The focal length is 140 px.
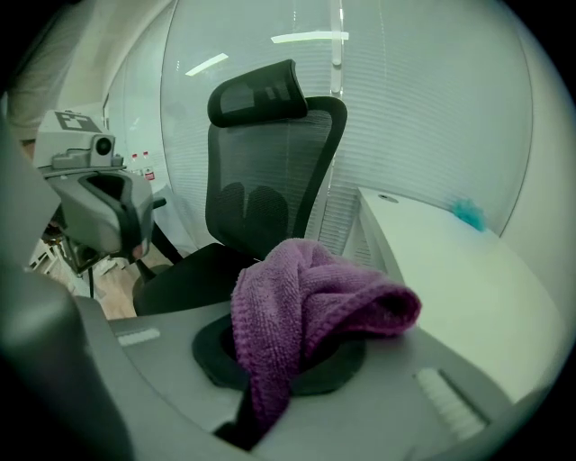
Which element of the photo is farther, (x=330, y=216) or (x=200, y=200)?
(x=200, y=200)

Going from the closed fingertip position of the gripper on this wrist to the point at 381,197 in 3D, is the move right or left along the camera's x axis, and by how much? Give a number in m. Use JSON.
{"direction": "right", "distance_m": 0.311}

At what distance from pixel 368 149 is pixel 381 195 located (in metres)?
0.197

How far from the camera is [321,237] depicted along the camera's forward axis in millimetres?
686

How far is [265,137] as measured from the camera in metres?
0.361

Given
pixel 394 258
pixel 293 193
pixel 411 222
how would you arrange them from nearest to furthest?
pixel 394 258 < pixel 411 222 < pixel 293 193

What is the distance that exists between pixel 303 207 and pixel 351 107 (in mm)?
427

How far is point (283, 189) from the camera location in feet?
1.315

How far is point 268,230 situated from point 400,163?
571 millimetres

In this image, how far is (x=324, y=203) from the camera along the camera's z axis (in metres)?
0.574

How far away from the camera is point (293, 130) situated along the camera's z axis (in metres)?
0.330

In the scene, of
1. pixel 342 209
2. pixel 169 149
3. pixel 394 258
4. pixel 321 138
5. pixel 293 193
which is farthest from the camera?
pixel 169 149

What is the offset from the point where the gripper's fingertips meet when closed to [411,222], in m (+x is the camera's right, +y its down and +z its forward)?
(0.289, -0.059, 0.132)

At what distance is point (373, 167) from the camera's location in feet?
1.509

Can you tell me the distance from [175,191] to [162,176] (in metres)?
0.186

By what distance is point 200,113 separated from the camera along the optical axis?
1.811ft

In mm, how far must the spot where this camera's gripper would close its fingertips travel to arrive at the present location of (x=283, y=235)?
340

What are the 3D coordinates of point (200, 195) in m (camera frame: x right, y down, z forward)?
(-0.588, -0.205, 0.837)

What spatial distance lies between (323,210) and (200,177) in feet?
2.540

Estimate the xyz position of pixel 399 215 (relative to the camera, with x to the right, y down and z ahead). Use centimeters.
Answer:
(27.0, -2.4, 26.7)

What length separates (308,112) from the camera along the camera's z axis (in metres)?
0.298

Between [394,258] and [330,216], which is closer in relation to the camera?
[394,258]

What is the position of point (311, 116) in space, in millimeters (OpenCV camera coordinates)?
(70, -290, 300)

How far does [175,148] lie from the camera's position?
714mm

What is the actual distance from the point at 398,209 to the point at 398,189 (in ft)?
0.828

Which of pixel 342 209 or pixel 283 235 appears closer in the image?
pixel 283 235
